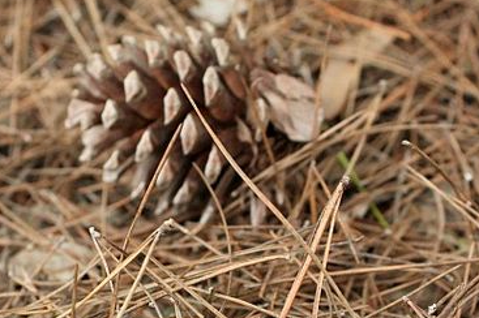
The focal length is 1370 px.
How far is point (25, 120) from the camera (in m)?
0.511
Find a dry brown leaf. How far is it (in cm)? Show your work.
Location: (349, 68)
Endpoints: (323, 110), (380, 28)
Size in the image = sqrt((380 - 323)^2 + (110 - 28)^2) = 100 px
Actual size: about 3.7 cm
Distance from the camera = focal length * actual size / size in the image = 1370 * 3.7 / 100 = 50.7 cm
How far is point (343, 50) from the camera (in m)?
0.508
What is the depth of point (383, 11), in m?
0.524
